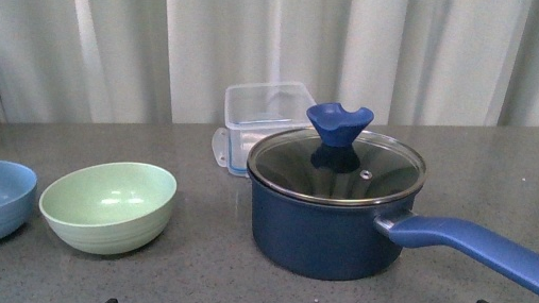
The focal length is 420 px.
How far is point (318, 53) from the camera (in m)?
0.71
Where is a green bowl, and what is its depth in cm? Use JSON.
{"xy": [112, 207], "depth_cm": 48.8}
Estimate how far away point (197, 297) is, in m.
0.38
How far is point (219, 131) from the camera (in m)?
0.70
